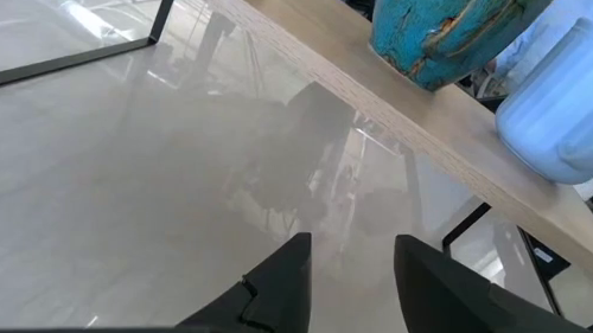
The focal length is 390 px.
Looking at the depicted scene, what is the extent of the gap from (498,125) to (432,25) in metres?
0.112

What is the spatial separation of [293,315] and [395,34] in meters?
0.238

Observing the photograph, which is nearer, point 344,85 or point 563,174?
point 344,85

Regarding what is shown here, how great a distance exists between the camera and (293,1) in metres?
0.264

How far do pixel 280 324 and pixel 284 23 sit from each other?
18.3cm

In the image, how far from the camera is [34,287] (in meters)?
0.190

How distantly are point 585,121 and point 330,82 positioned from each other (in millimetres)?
179

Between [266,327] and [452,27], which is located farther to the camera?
[452,27]

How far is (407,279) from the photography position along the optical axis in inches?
3.58

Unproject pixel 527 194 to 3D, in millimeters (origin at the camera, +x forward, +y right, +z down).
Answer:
(232, 145, 18)

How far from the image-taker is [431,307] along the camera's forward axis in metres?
0.077

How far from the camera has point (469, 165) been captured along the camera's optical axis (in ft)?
0.703

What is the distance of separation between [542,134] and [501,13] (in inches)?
3.83

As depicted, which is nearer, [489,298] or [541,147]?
[489,298]

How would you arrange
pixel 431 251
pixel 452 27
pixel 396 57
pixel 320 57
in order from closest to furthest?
pixel 431 251 → pixel 320 57 → pixel 452 27 → pixel 396 57

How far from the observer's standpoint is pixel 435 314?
2.94 inches

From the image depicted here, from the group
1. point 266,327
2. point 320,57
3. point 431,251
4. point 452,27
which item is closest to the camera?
point 266,327

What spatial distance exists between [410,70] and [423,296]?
0.737ft

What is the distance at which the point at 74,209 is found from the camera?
23.6 centimetres

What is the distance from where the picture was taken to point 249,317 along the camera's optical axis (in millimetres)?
60

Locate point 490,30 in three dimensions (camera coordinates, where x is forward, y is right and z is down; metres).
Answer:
(0.236, 0.122, -0.086)

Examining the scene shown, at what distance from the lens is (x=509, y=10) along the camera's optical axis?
0.226 m

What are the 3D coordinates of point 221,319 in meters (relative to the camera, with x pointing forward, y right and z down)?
(0.060, -0.012, 0.024)
